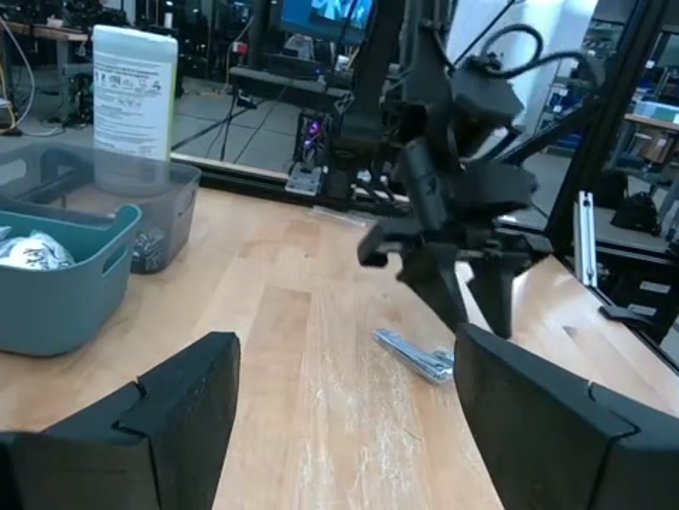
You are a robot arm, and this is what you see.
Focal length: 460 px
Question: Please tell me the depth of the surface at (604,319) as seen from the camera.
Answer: 56.1 cm

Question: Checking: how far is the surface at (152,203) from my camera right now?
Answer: 40.4 cm

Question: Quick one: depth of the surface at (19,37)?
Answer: 369.4 cm

